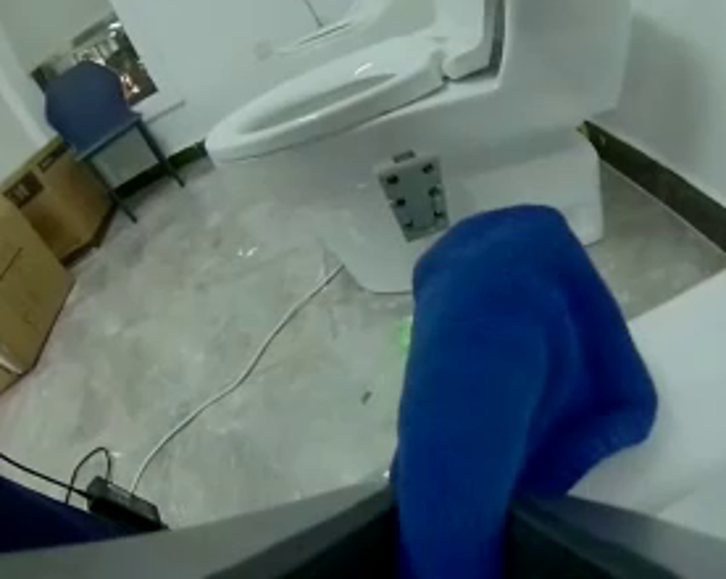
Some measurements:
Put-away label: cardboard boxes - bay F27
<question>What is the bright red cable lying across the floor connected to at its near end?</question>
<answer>The cable on the floor is white or pale grey, not red, and its near end runs to a small black box.</answer>
<question>Give me the depth of the blue cloth near x=490, y=403. Answer in cm. Return JSON.</question>
<answer>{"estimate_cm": 8.5}</answer>
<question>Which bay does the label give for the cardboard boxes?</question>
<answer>The label says the cardboard boxes go in bay F27.</answer>
<question>How far is the spot at x=211, y=335 from me, looking through this camera (cm)? Return JSON.</question>
<answer>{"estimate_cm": 102.6}</answer>
<question>The spot at x=167, y=230 or the spot at x=256, y=280: which one is farther away from the camera? Return JSON.</question>
<answer>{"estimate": "spot at x=167, y=230"}</answer>
<question>Compare the spot at x=432, y=311 with the spot at x=319, y=169: which one is closer to the camera? Return JSON.</question>
<answer>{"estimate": "spot at x=432, y=311"}</answer>
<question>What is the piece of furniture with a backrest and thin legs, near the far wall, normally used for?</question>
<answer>It is normally used for sitting on.</answer>
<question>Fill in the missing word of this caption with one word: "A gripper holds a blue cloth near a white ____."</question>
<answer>toilet</answer>
